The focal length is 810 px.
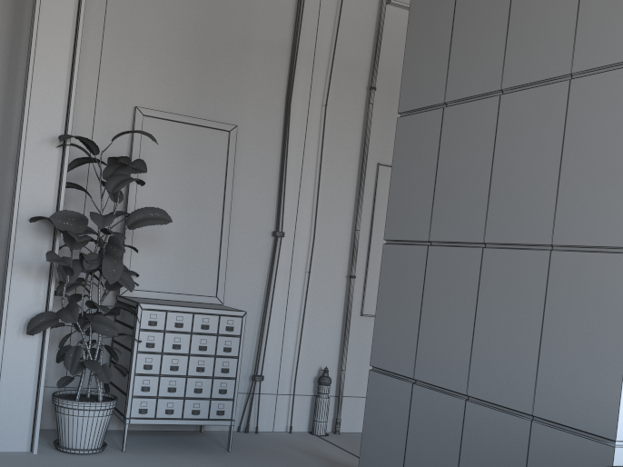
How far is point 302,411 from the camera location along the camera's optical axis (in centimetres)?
674

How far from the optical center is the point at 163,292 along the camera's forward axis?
19.9ft

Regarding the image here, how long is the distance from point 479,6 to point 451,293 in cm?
162

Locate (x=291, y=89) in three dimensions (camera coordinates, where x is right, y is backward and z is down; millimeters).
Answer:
(-167, -6615, -1166)

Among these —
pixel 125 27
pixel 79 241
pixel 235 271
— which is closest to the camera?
pixel 79 241

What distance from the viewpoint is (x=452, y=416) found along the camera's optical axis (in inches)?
171

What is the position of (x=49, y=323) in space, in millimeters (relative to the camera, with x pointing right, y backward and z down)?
(-1652, -5042, 570)

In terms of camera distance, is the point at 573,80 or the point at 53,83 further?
the point at 53,83

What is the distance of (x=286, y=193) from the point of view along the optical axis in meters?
6.66

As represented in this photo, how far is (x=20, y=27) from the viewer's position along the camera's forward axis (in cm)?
573

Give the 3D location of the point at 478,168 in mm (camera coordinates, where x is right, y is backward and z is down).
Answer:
(911, -4437, -353)

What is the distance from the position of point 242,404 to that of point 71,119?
105 inches

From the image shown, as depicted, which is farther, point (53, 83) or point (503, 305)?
point (53, 83)

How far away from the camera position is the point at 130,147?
608 cm

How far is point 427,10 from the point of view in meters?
5.09

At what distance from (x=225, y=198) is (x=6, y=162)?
1620 millimetres

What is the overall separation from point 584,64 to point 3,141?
3910mm

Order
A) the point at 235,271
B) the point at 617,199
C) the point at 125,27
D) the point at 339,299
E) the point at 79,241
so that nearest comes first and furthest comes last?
1. the point at 617,199
2. the point at 79,241
3. the point at 125,27
4. the point at 235,271
5. the point at 339,299

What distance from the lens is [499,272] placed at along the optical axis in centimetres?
417

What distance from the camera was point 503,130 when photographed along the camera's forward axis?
4283mm

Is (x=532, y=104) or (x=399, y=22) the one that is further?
(x=399, y=22)

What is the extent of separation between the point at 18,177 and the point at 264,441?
8.94ft

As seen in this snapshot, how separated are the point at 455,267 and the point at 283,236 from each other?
2.33m
